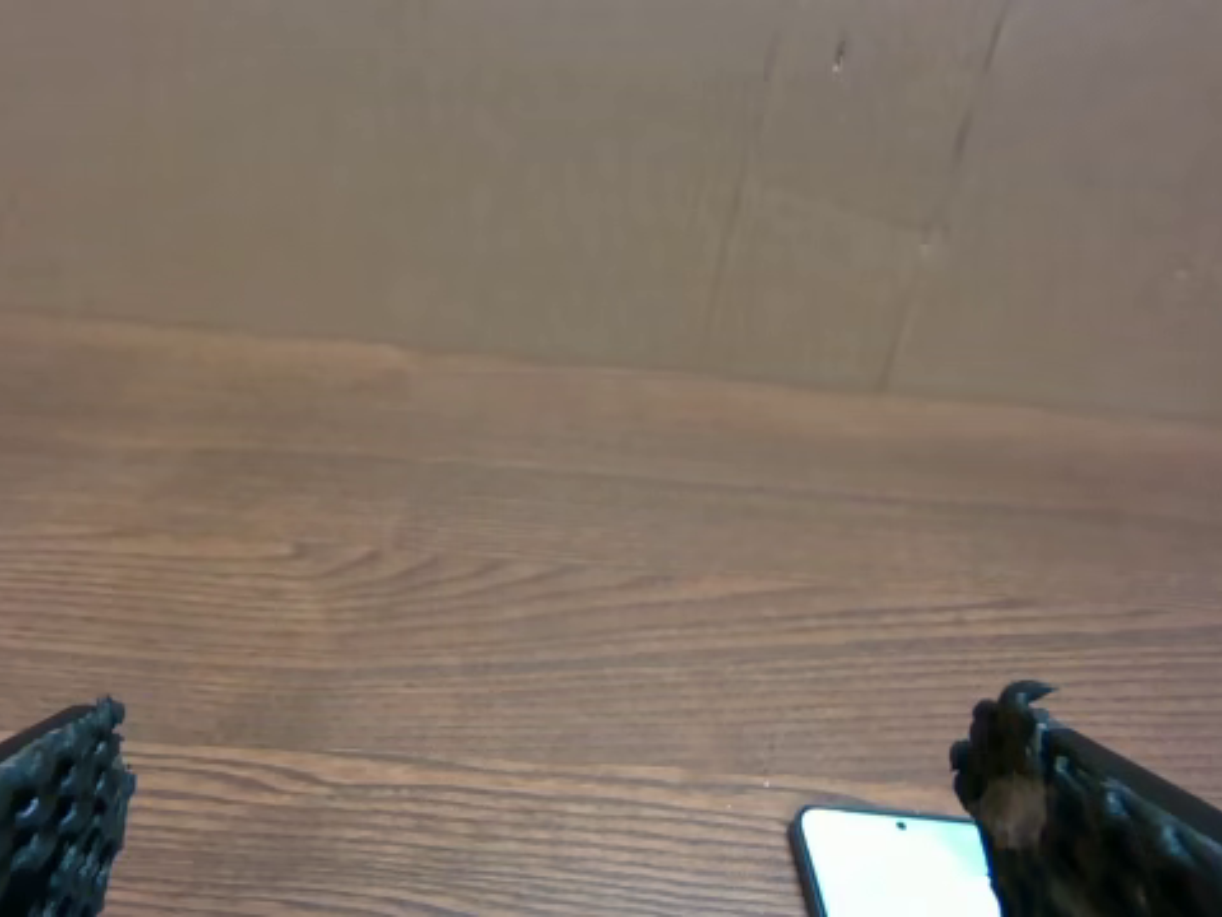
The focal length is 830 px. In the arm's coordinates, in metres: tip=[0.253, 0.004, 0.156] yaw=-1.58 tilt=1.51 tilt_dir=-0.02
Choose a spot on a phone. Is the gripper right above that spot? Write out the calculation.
Phone: at (889, 864)
Where the gripper would land: below the image
Offset right in the image ≈ 0.144 m
Offset up in the image ≈ 0.105 m
Image right, in the arm's axes = (cos(yaw), sin(yaw)) = (cos(-1.58), sin(-1.58)) = (-0.009, -1.000)
Image up, in the arm's axes = (-sin(yaw), cos(yaw)) = (1.000, -0.009)
Move = offset right × image right + offset up × image up = 0.144 × (-0.009, -1.000) + 0.105 × (1.000, -0.009) = (0.104, -0.145) m
Goal = tip + move = (0.253, 0.004) + (0.104, -0.145) = (0.357, -0.141) m
Distance to move = √(0.104² + (-0.145)²) = 0.178 m
Lined up (within 0.02 m)? 0.178 ≥ 0.02, so no
